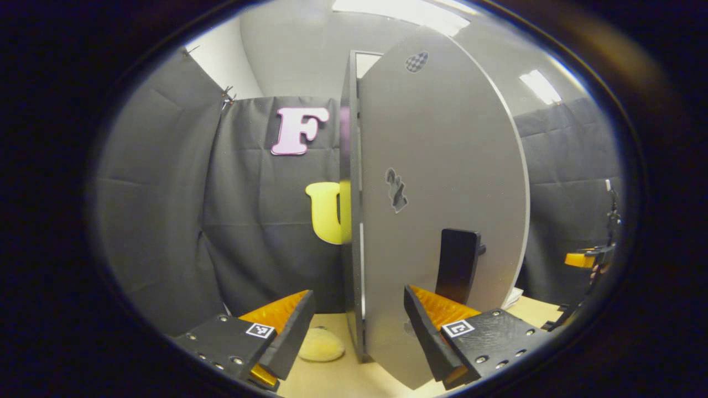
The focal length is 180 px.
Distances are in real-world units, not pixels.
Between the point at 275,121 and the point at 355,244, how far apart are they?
2.693 feet

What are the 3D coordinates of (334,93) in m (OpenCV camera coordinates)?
(-0.246, -1.591, 1.858)

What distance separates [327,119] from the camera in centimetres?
84.9

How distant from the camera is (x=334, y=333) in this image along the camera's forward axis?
56.6 cm

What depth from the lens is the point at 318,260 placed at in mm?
727

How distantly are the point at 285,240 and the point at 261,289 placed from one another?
295 mm

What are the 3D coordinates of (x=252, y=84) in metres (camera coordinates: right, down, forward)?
(-1.127, -1.487, 1.285)

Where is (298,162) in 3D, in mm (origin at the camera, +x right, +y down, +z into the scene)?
(-256, -208, 774)

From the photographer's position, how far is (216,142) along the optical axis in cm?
61.1

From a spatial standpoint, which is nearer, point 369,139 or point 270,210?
point 369,139

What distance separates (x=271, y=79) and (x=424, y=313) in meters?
2.41

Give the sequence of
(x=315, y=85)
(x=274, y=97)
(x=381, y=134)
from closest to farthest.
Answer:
(x=381, y=134), (x=274, y=97), (x=315, y=85)

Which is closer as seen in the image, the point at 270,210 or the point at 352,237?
the point at 352,237

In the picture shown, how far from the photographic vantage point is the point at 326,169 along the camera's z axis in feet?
2.66

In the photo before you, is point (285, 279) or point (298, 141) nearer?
point (285, 279)

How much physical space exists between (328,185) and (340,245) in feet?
1.00

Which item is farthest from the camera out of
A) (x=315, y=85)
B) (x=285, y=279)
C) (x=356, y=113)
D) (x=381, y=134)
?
(x=315, y=85)

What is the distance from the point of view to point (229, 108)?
652 millimetres

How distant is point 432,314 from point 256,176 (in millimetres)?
807

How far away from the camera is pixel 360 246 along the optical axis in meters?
0.31

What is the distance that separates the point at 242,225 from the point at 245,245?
96 mm

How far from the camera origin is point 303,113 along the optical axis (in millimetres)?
812

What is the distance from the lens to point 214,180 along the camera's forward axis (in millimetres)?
596
